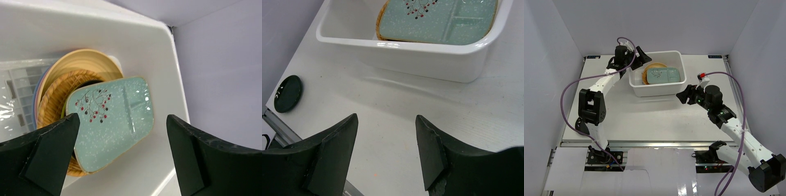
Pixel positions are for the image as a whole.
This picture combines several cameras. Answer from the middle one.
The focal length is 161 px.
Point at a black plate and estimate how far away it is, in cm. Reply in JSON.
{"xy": [288, 93], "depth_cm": 61.0}
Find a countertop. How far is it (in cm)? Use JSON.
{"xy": [386, 122], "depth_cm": 39.4}
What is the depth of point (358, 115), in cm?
44.0
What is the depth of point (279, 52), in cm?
68.5
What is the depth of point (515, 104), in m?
0.288
